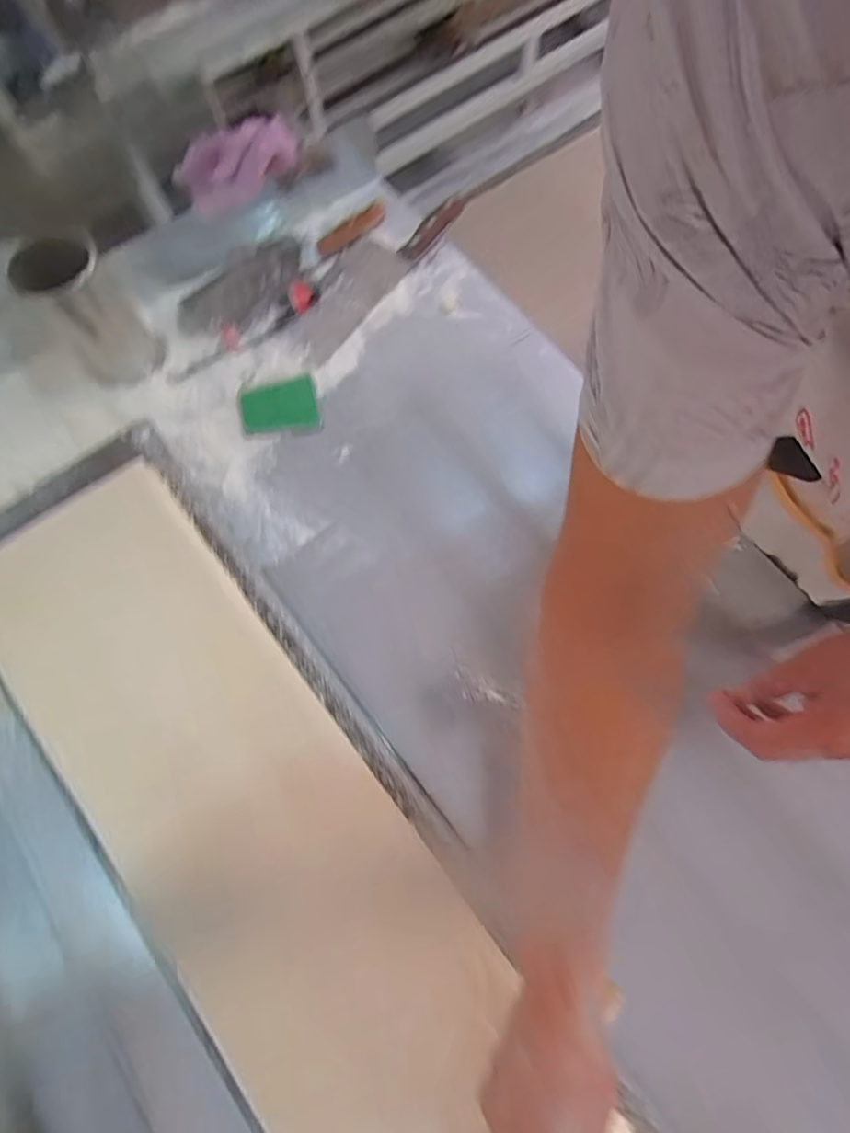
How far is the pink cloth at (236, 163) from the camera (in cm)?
65.5
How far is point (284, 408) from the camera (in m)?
0.649
